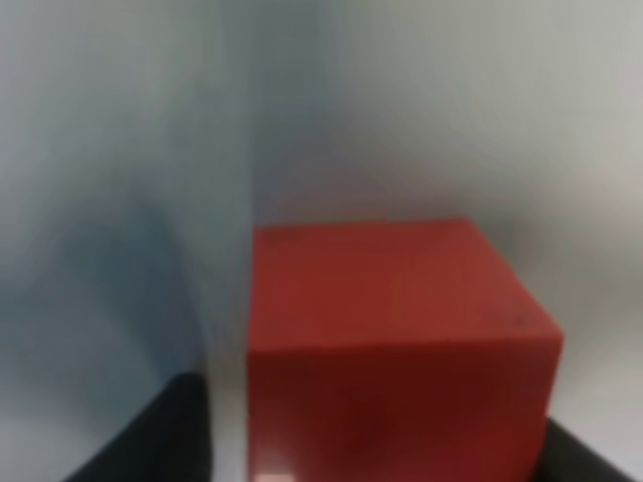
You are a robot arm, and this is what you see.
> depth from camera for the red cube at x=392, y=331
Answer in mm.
86 millimeters
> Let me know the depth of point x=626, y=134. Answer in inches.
4.3 inches
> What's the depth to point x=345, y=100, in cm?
10.2 centimeters
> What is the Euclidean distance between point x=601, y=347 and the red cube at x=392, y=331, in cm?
6.4 centimeters
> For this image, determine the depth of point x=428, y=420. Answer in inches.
3.5 inches
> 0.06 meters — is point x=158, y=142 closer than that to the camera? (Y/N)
N
